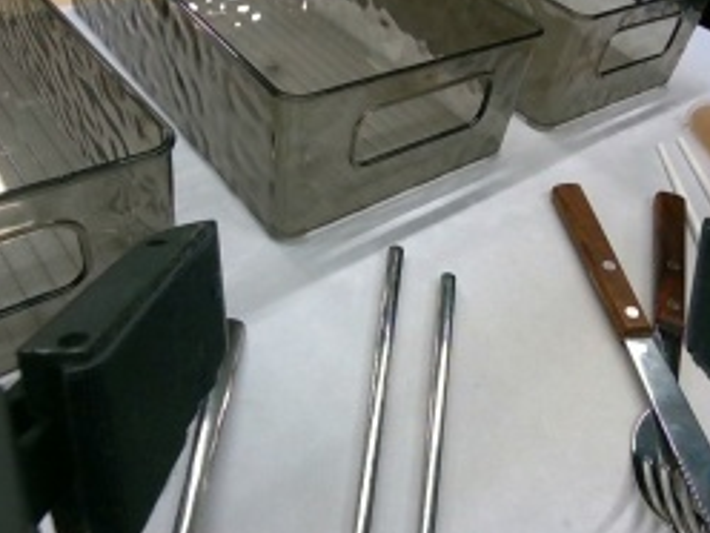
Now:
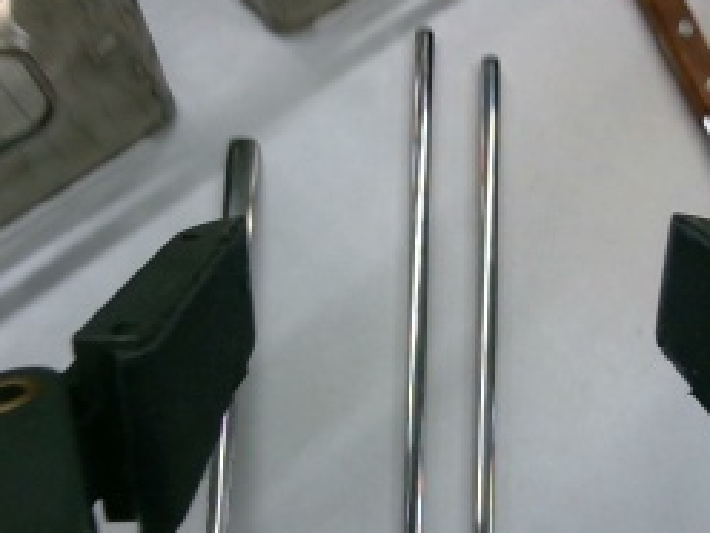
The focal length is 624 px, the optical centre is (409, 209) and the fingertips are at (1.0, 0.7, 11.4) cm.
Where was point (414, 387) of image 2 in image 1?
out of view
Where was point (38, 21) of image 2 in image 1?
[94, 205]
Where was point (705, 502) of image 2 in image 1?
out of view
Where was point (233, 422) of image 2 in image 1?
out of view
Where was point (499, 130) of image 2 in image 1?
[452, 332]
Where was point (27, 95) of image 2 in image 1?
[57, 264]
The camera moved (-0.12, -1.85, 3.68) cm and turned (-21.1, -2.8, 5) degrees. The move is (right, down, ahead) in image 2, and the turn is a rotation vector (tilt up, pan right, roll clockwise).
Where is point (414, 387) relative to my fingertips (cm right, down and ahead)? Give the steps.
Same point in image 1: out of view, so can't triangulate
Depth ≈ 17.6 cm
Right of the camera = (x - centre x) × depth / focal length = (414 - 409) × 17.6 / 624 = 0.1 cm
Down from the camera = (y - centre y) × depth / focal length = (387 - 209) × 17.6 / 624 = 5.0 cm
From the fingertips = (right, down, depth) - fingertips = (0.1, 5.0, 17.6) - (1.0, 0.7, 11.4) = (-0.9, 4.3, 6.2) cm
Would the fingertips close on that exact spot? no
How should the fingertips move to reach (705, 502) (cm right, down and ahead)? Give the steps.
Same point in image 1: out of view, so can't triangulate
Depth ≈ 16.8 cm
Right of the camera ≈ 8.1 cm
Down from the camera ≈ 8.0 cm
From the fingertips = (right, down, depth) - fingertips = (8.1, 8.0, 16.8) - (1.0, 0.7, 11.4) = (7.1, 7.3, 5.4) cm
Would the fingertips close on that exact spot? no
